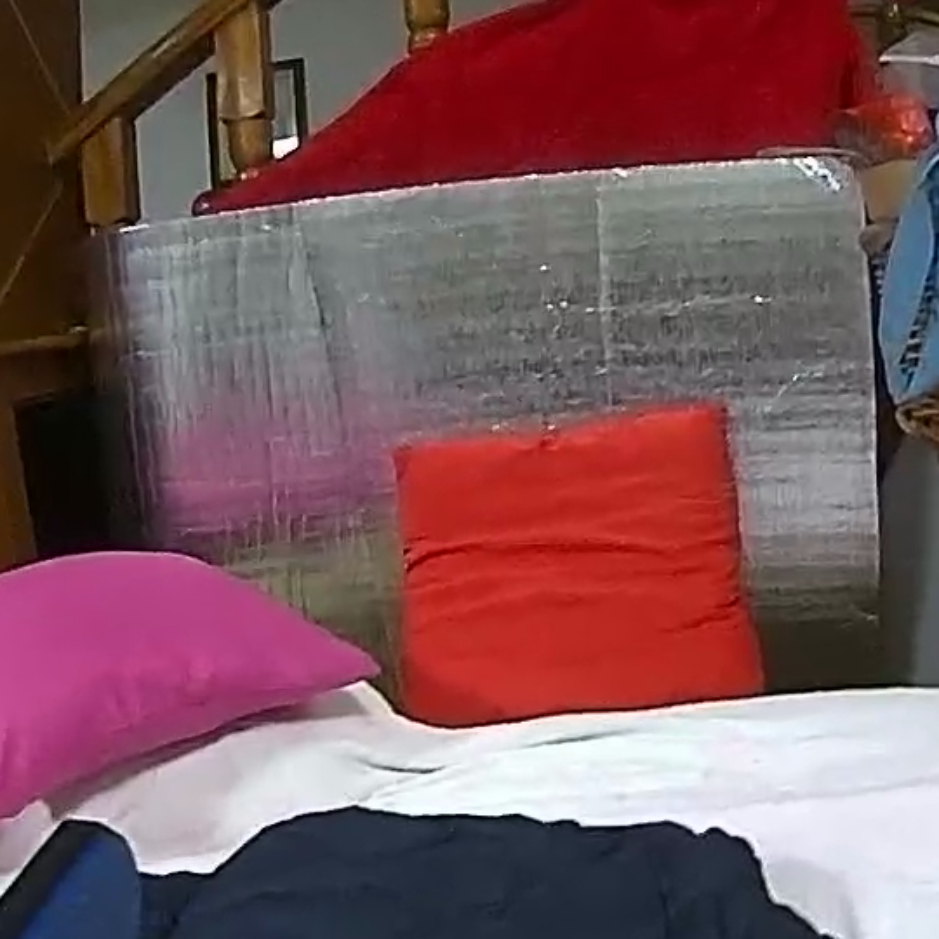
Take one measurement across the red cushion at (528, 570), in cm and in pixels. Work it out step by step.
Real span ≈ 38.6 cm
Endpoints: (403, 584), (740, 548)
Span in the image = √((740 - 403)² + (584 - 548)²) = 339 px
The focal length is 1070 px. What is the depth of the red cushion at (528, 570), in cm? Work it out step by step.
Depth = focal length · real span / span in the image = 1070 · 38.6 / 339 = 121.8 cm
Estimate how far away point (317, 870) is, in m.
0.631
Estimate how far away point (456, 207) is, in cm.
123.3
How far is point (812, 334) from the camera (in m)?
1.242
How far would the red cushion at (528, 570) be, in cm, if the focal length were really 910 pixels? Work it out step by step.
Depth = focal length · real span / span in the image = 910 · 38.6 / 339 = 103.6 cm
